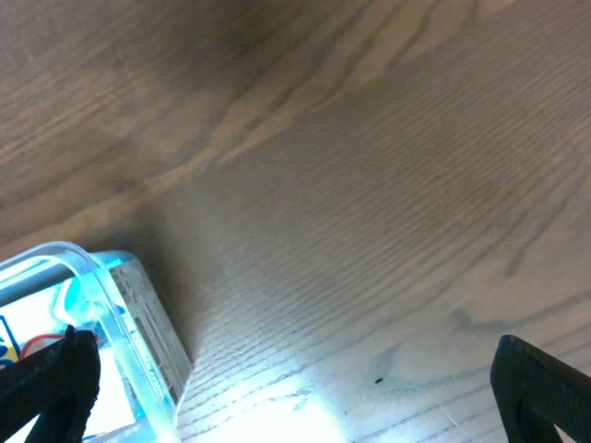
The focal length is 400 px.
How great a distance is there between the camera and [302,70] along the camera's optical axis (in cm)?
29.2

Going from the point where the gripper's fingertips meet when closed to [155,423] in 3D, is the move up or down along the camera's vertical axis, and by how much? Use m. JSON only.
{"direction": "down", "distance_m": 0.074}

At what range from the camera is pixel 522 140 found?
0.298 meters

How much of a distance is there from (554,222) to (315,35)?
0.745ft

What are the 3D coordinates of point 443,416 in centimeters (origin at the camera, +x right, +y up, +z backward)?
(11.2, -14.7, -30.0)

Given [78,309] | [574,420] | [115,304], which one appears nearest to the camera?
[574,420]

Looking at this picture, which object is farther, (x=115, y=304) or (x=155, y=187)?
(x=155, y=187)

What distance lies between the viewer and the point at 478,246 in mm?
298

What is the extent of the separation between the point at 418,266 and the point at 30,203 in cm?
28.7

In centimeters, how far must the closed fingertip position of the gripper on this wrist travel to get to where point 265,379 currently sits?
21.7

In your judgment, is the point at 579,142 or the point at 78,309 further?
the point at 579,142

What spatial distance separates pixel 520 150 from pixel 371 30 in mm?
143

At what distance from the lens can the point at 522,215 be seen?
299 mm

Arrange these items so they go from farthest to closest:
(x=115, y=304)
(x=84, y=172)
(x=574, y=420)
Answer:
1. (x=84, y=172)
2. (x=115, y=304)
3. (x=574, y=420)

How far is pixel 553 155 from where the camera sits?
0.980 ft

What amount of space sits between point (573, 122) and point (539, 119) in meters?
0.026

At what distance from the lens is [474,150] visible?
0.297 m

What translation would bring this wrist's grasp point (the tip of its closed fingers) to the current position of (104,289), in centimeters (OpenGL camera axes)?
(-9.6, 0.0, -10.6)

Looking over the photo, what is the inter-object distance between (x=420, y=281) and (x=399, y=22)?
192 mm

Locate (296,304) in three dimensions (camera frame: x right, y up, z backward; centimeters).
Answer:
(0.0, -6.1, -29.5)

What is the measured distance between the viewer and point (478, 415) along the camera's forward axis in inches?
11.85

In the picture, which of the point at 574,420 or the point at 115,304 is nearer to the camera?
the point at 574,420

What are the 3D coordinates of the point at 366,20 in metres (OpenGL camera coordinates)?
(0.052, 0.148, -0.293)

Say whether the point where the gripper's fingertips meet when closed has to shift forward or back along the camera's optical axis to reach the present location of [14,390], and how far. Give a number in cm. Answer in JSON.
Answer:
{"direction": "back", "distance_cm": 2.8}

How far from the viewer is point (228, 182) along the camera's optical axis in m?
0.291

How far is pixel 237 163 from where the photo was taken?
0.956 ft
